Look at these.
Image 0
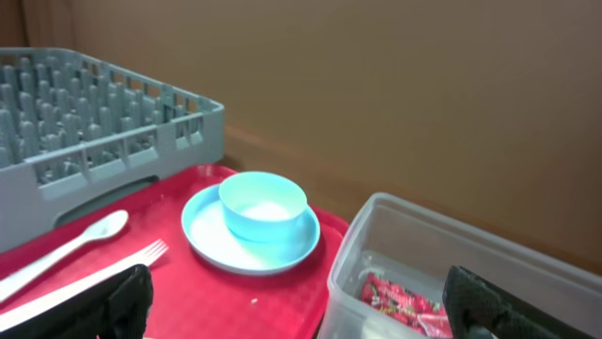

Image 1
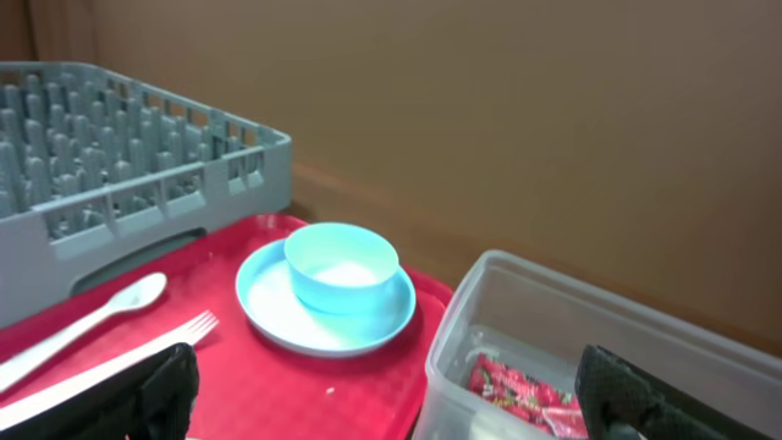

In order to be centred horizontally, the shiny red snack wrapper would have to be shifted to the left.
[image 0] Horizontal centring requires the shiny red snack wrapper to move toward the left.
